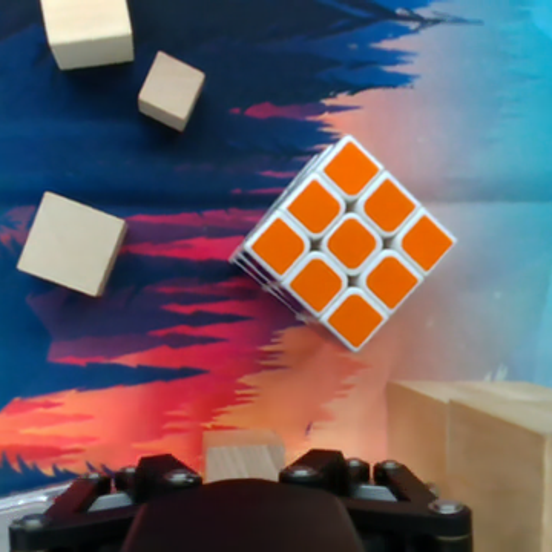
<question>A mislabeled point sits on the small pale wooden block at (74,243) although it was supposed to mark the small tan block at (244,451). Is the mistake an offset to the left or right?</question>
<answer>Left.</answer>
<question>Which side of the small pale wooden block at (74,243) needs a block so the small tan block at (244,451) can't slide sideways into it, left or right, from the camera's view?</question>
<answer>Right.</answer>
